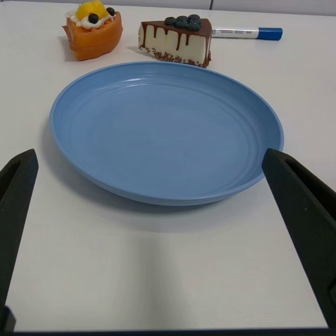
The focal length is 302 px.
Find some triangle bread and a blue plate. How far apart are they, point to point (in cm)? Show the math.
Triangle bread: pixel (93, 31), depth ~ 37.6 cm
Blue plate: pixel (166, 133), depth ~ 28.1 cm
Offset across the image ~ 16.2 cm
Depth offset = 37.6 - 28.1 = 9.5 cm
Total distance = sqrt(offset across the image**2 + depth offset**2) = sqrt(16.2**2 + 9.5**2) = 18.8 cm
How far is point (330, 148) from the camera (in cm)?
28.0
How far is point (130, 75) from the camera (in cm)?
32.9
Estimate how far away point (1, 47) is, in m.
0.420
